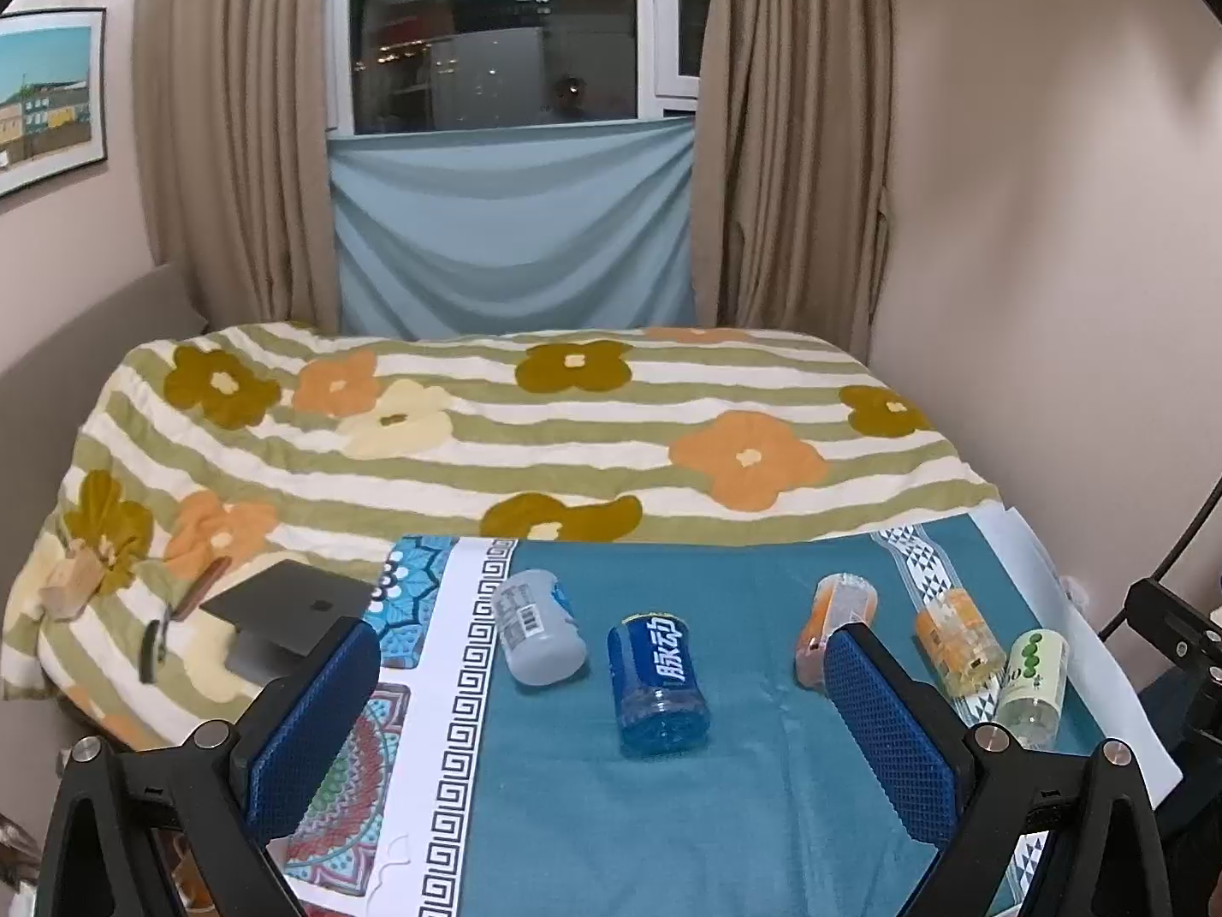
In a mirror-image copy of the picture, is the laptop near [282, 610] farther right than the white bottle near [544, 649]?
=> yes
If the camera were centred on the laptop near [282, 610] and should pan to centre the white bottle near [544, 649], which pan direction would be an error, right or left?
=> left
